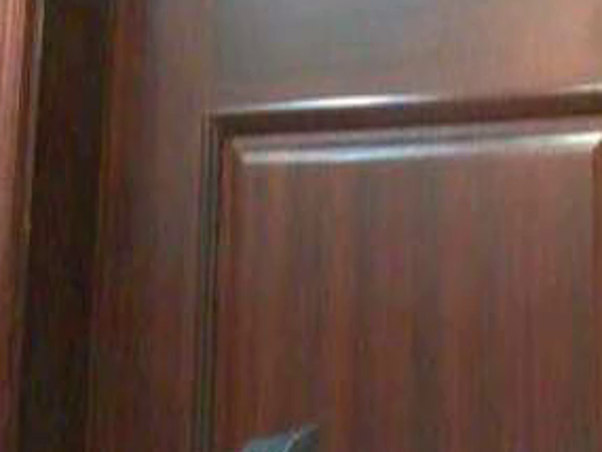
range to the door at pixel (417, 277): 66.4 centimetres.
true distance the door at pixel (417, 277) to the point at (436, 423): 10.6 centimetres.
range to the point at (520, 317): 62.4 centimetres.
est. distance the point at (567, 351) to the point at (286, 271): 28.4 centimetres.
